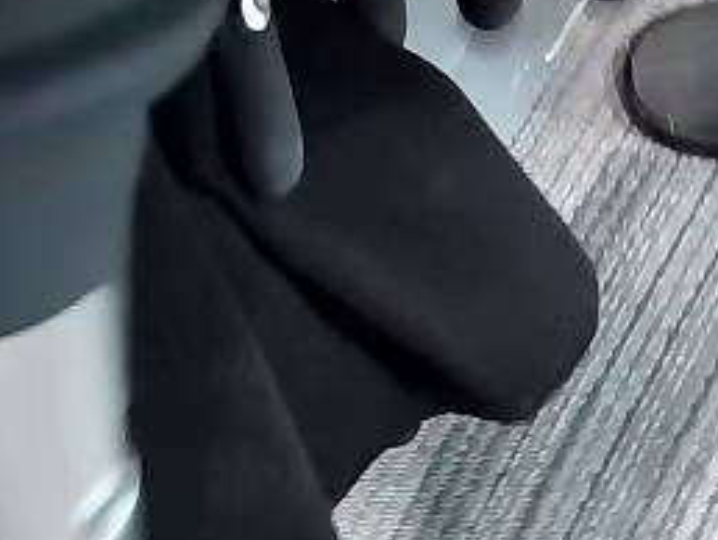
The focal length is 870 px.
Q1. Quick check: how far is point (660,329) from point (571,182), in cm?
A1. 7.3 cm

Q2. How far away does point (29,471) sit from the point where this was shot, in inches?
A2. 3.1 in

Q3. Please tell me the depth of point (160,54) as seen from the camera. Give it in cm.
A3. 6.2 cm

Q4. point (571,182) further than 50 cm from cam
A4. no

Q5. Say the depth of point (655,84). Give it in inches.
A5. 14.7 in

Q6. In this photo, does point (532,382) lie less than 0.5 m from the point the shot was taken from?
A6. yes

